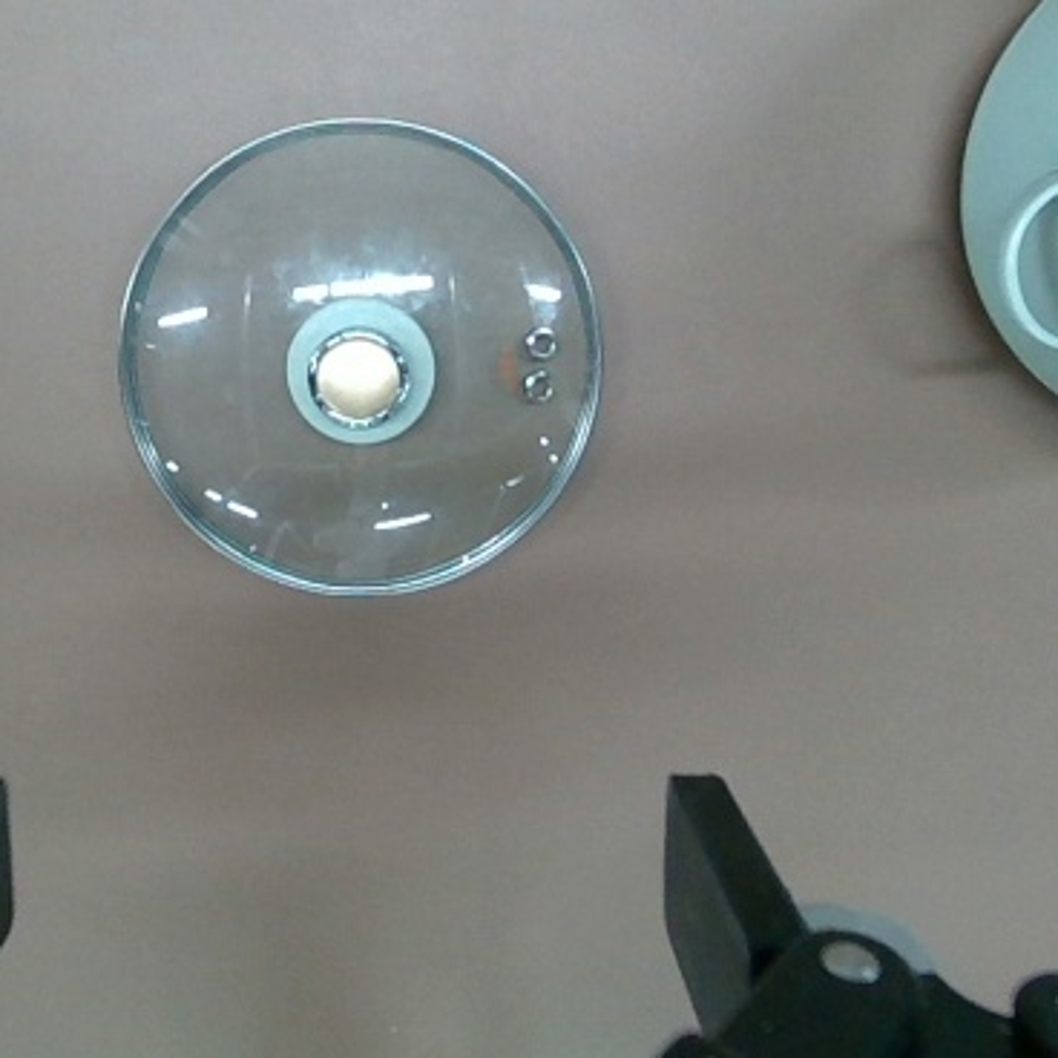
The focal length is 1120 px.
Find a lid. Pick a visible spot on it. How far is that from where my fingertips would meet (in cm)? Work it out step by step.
Where the fingertips would meet: pixel (341, 801), depth ≈ 16.4 cm
Lid: pixel (360, 332), depth ≈ 53.3 cm
Ahead = object depth - fingertip depth = 53.3 - 16.4 = 36.9 cm
Right of the fingertips ≈ -1.4 cm
Down from the fingertips ≈ -8.5 cm
Distance = √(ahead² + right² + down²) = √(36.9² + (-1.4)² + (-8.5)²) = 37.9 cm
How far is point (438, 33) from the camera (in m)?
0.54
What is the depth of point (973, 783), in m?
0.60
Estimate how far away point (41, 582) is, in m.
0.58
